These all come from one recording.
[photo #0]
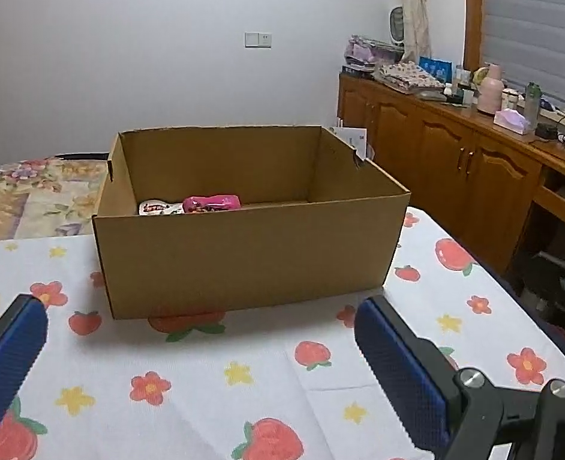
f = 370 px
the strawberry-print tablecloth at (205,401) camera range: 0.273 m
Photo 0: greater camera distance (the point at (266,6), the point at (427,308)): the point at (266,6)
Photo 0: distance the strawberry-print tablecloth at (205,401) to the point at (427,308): 0.261 m
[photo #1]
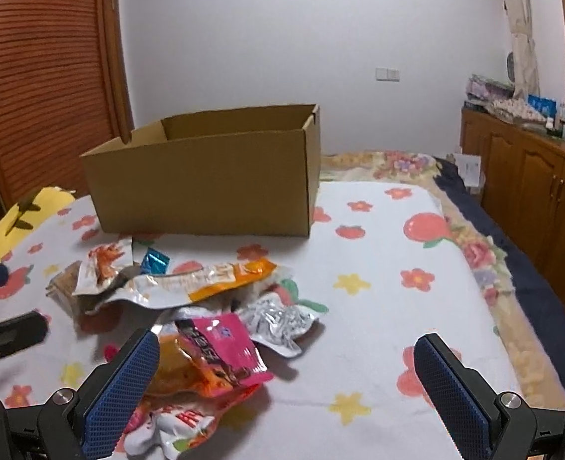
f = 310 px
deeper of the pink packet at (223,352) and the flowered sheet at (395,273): the flowered sheet
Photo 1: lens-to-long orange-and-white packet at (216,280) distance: 0.242 m
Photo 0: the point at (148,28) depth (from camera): 1.702 m
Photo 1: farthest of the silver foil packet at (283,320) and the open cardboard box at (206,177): the open cardboard box
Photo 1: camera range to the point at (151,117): 2.160 m
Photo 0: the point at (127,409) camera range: 0.251 m
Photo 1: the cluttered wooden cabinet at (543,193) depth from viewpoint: 1.026 m
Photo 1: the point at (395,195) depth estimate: 0.430 m
